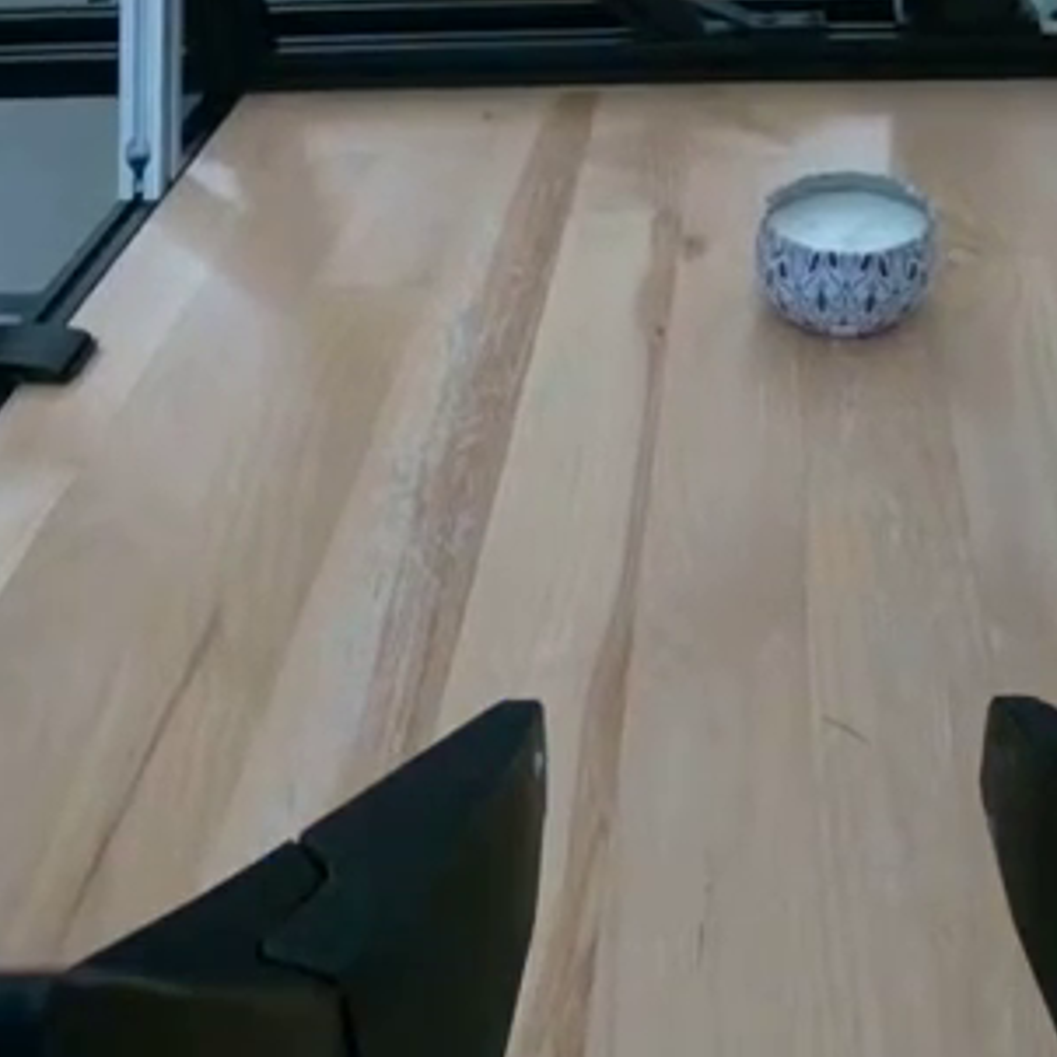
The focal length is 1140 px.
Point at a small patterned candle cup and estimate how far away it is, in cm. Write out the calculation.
Pixel: (845, 239)
Opposite edges: (757, 255), (932, 255)
Size in the image = 932 - 757 = 175 px
True size ≈ 5.9 cm
Depth = focal length * true size / size in the image = 1140 * 5.9 / 175 = 38.4 cm
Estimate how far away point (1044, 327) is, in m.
0.40
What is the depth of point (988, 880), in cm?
25.1
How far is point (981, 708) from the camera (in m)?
0.28
